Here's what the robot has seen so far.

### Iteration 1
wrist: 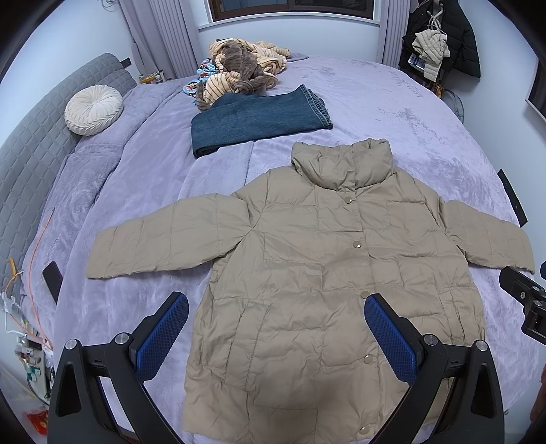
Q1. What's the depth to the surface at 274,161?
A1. It's 51.0 centimetres away.


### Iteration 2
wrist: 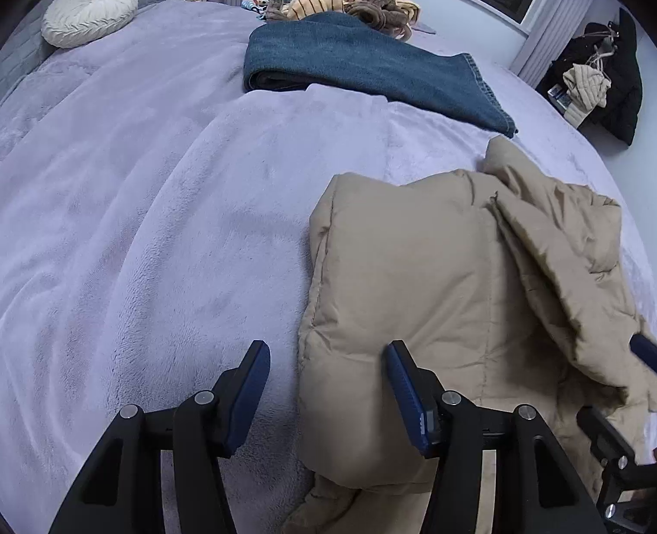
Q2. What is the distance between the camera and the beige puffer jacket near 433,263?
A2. Somewhere near 12.8 centimetres.

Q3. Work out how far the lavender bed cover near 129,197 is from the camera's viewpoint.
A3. I'd estimate 14.7 centimetres.

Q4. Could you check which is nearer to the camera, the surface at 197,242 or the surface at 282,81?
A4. The surface at 197,242 is the nearer one.

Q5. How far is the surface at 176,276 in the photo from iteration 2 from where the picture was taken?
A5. Its depth is about 12.9 centimetres.


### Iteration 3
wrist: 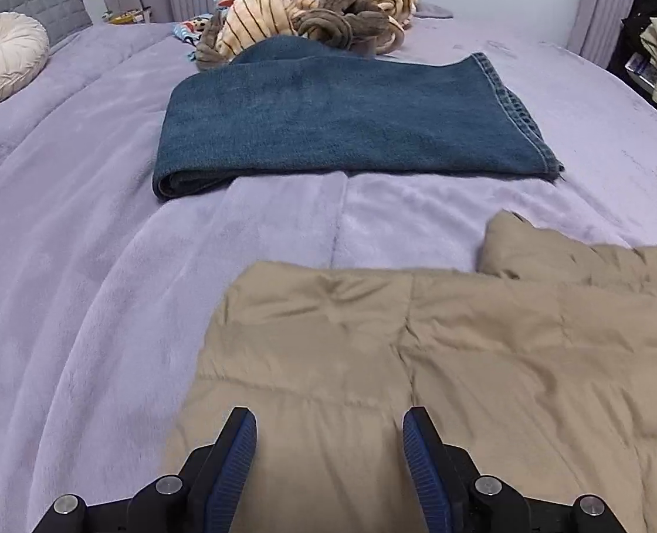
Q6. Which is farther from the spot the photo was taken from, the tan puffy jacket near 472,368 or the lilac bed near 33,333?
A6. I think the lilac bed.

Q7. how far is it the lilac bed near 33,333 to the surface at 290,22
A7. roughly 46.8 centimetres

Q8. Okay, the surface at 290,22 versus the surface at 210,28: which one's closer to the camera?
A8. That would be the surface at 290,22.

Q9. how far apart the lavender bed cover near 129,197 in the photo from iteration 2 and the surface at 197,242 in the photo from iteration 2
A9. About 7.4 centimetres.

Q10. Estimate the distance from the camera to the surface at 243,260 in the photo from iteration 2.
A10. 14.7 centimetres from the camera.

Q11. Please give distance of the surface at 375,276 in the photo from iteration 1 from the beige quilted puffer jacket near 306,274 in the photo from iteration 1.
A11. approx 11.6 centimetres

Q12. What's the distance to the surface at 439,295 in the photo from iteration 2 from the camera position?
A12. Roughly 12.3 centimetres from the viewpoint.

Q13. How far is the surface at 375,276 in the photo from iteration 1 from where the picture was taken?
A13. The depth is 31.8 centimetres.

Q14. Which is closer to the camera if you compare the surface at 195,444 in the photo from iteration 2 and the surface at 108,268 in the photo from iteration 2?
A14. The surface at 195,444 in the photo from iteration 2 is the nearer one.

